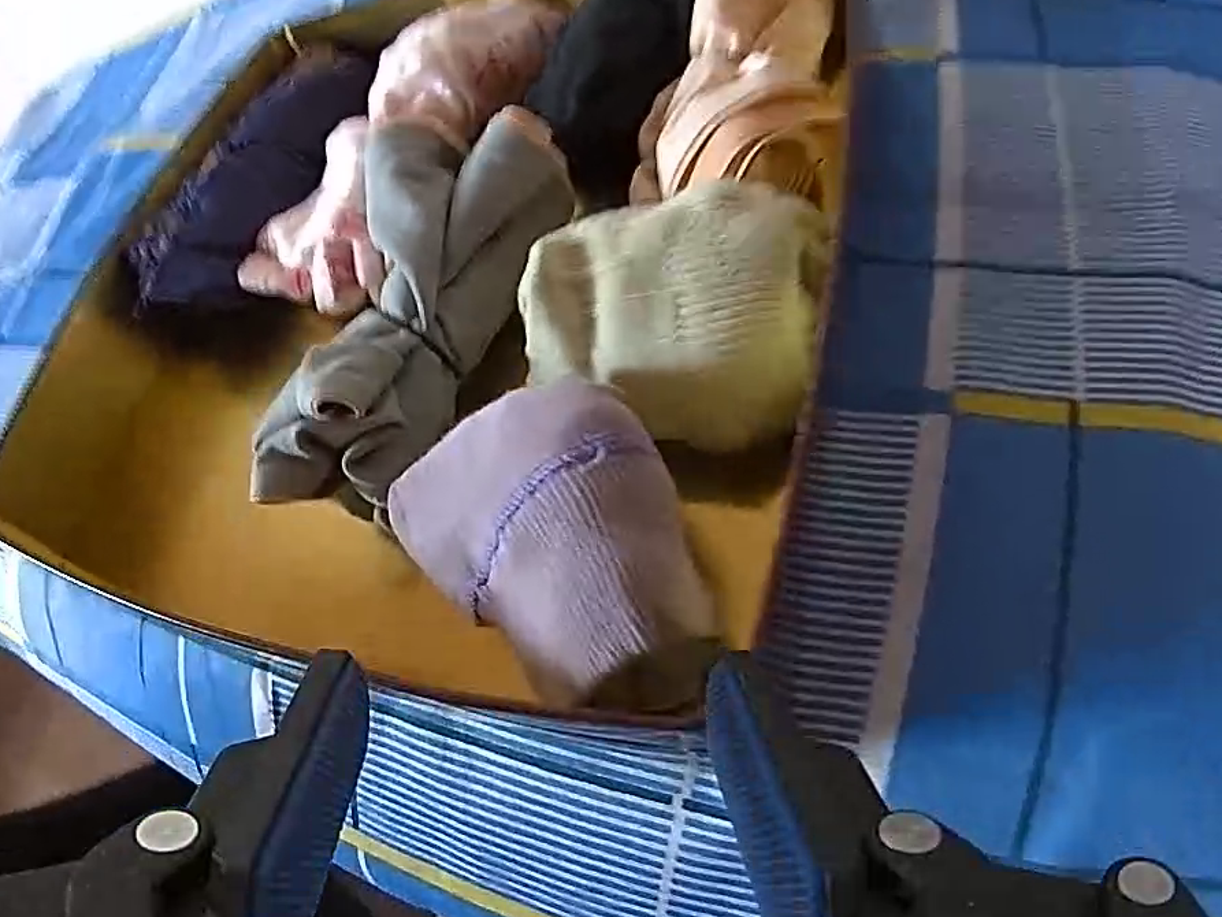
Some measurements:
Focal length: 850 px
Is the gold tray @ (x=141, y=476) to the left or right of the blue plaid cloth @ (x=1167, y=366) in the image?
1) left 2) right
1)
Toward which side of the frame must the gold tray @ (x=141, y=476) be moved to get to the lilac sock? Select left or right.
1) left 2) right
2)
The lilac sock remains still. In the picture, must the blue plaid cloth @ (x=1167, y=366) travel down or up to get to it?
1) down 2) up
1)
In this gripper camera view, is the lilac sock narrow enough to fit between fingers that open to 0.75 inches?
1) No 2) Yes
1)
